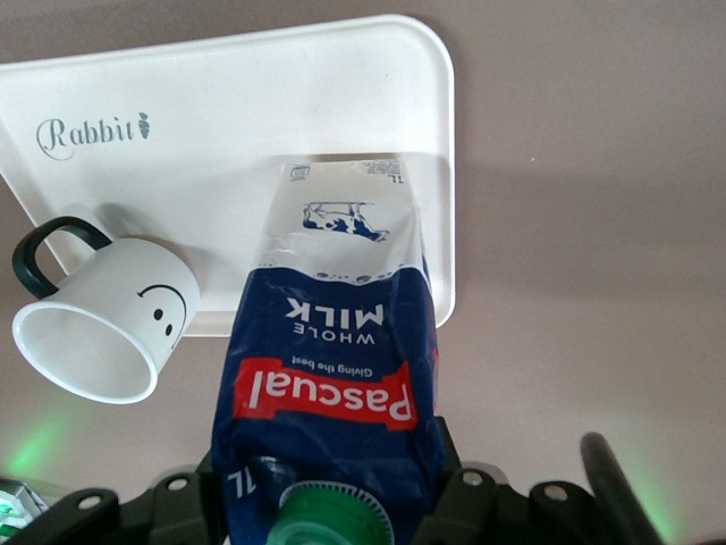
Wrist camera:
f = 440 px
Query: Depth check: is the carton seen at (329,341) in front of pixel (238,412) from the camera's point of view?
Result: No.
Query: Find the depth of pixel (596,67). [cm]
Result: 23.4 cm.
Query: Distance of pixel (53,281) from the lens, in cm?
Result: 36.6 cm.
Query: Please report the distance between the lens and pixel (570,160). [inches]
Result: 10.5 in.
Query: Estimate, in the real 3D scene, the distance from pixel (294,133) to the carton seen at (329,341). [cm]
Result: 16.8 cm.
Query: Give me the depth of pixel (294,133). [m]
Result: 0.271 m.
